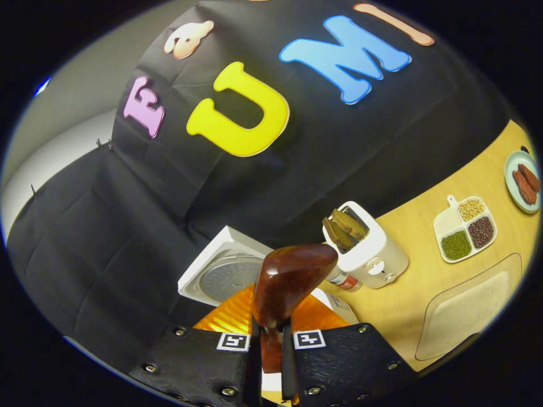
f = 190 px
closest to lens, the chopstick holder @ <366, 246> or pixel <380, 126>:
The chopstick holder @ <366, 246>.
pixel <278, 316> z-depth:
0.076 meters.
deeper object, pixel <276, 85> vs pixel <280, 217>:
Pixel <280, 217>.
distance between the chopstick holder @ <366, 246> and pixel <276, 85>:
0.526 meters.
pixel <336, 238> depth (from camera):
0.374 meters.
depth reading for pixel <128, 212>:
0.703 meters.
measured depth of pixel <302, 98>:
0.435 meters.
